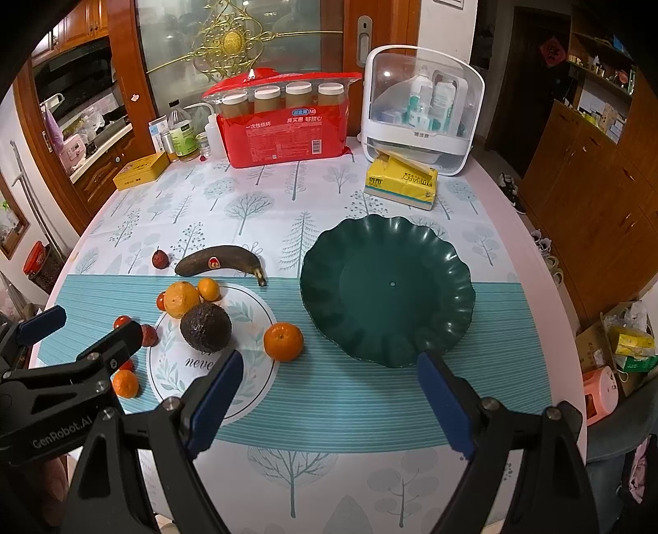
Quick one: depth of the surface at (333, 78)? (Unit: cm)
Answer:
Its depth is about 38.9 centimetres.
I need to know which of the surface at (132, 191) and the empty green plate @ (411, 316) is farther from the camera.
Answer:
It's the surface at (132, 191).
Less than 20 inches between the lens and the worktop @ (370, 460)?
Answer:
Yep.
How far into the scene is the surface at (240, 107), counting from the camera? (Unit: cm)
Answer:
39.6 centimetres from the camera.
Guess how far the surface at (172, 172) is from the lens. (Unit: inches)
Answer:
I'd estimate 22.0 inches.
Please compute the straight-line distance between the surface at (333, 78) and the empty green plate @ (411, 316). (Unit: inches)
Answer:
Straight line: 18.9 inches.
